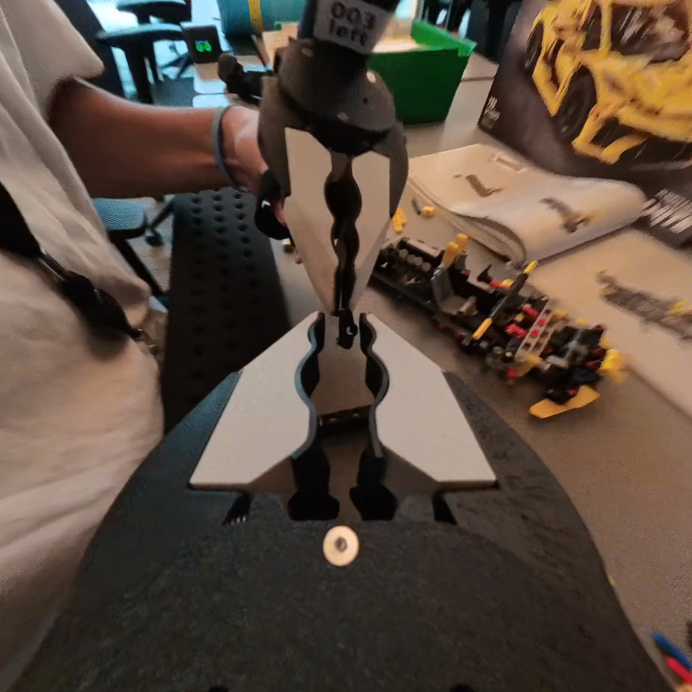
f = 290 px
Question: From where this photo was taken, how far away is point (2, 341)? Don't use digits.
Answer: One hundred seventeen millimetres

Question: distance from camera to point (261, 461)? Don't use digits.
Answer: Sixty-eight millimetres

Question: Estimate how far from the lens point (679, 88) is. Don't use digits.
Answer: Three hundred eight millimetres

Question: Please tell me the depth of point (233, 518) as seen from the camera. Don't use digits.
Answer: Fifty-nine millimetres

Question: Point (262, 386) is how far from the camera? Don't use digits.
Answer: Eighty-nine millimetres

Question: Using depth, how far is point (262, 386) from point (27, 341)? Don't use digits.
Answer: One hundred twenty-two millimetres

Question: Please give distance of point (507, 386) from point (679, 88). Don't use digits.
Answer: Three hundred eighty-four millimetres

Question: Tell me: point (27, 341) or point (507, 386), which is nearer the camera?
Answer: Point (27, 341)

